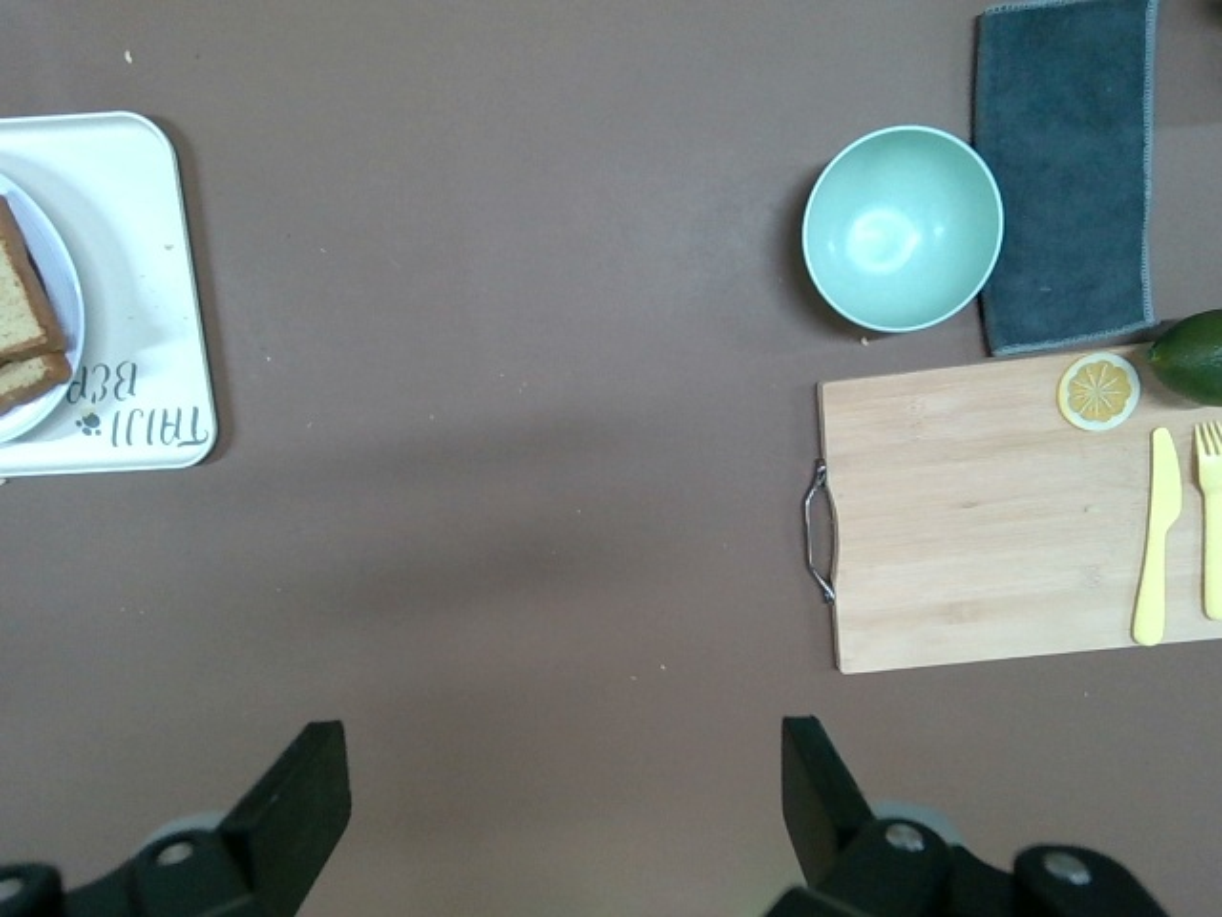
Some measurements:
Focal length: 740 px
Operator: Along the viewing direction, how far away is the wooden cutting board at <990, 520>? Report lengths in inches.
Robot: approx. 22.3 inches
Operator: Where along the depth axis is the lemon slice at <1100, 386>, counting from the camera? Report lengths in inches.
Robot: approx. 21.4 inches
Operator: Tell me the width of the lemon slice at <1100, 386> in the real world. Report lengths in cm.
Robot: approx. 5.9 centimeters
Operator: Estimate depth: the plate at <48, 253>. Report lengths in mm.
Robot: approx. 554 millimeters
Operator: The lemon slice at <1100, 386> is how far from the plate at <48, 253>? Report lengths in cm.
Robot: approx. 79.6 centimeters
